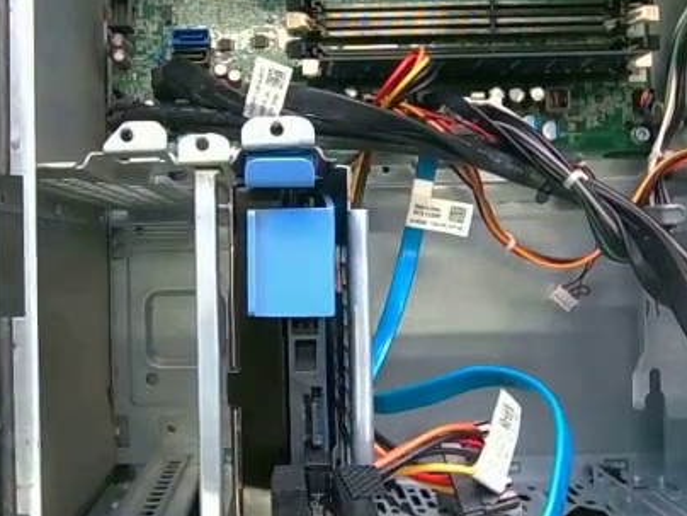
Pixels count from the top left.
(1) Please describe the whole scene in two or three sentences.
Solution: The photograph looks into an open metal computer case, with a green circuit board and memory slots along the top. Thick black cables run across the upper part, while a flat blue cable and several red, orange and yellow wires appear on the right-hand side. Silver metal brackets and a blue plastic part occupy the area to the left of and near the centre.
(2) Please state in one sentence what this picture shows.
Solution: The picture shows the inside of an open computer case, with a green circuit board along the top, bundled cables and a blue plastic part near the centre.
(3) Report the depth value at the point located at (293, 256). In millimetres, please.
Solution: About 161 mm
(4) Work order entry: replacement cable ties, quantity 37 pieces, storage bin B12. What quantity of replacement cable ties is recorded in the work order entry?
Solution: 37 pieces
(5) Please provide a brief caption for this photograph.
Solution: Interior of an open computer case
